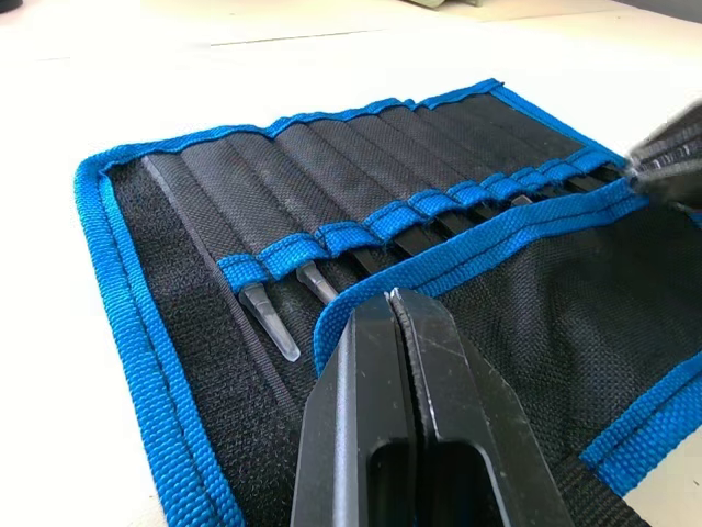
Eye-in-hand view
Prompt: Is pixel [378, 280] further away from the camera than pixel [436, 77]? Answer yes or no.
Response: no

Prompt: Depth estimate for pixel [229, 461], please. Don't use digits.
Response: three inches

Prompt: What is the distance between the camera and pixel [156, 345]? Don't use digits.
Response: four inches

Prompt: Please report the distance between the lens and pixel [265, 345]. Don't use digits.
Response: four inches

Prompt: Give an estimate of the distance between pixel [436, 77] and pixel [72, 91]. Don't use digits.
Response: eight inches

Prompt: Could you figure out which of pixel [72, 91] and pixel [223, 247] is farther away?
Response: pixel [72, 91]

